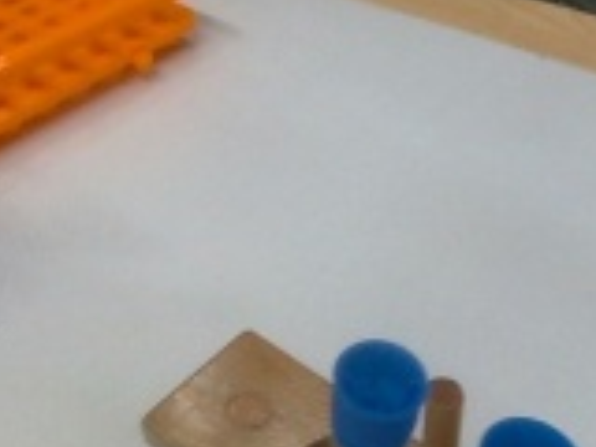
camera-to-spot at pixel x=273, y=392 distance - 18.7 centimeters
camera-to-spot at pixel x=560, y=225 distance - 34.3 centimeters
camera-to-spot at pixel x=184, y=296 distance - 33.1 centimeters
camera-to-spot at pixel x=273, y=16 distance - 50.6 centimeters
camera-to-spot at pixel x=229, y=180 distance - 38.4 centimeters
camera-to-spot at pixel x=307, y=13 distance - 50.5 centimeters
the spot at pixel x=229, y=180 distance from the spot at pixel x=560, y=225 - 15.0 centimeters
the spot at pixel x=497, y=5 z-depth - 53.5 centimeters
